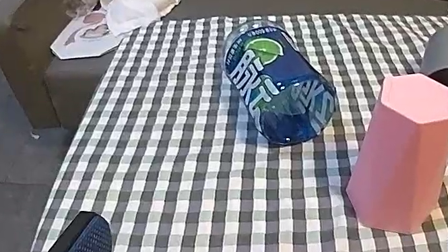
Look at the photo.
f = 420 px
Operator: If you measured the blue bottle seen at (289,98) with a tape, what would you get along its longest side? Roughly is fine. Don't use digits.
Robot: twelve centimetres
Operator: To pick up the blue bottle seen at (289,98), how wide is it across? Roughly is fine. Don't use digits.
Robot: six centimetres
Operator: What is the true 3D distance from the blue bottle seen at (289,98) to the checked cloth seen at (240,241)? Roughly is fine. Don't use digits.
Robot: eleven centimetres
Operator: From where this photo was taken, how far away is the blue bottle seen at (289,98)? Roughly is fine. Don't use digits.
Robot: thirty-one centimetres
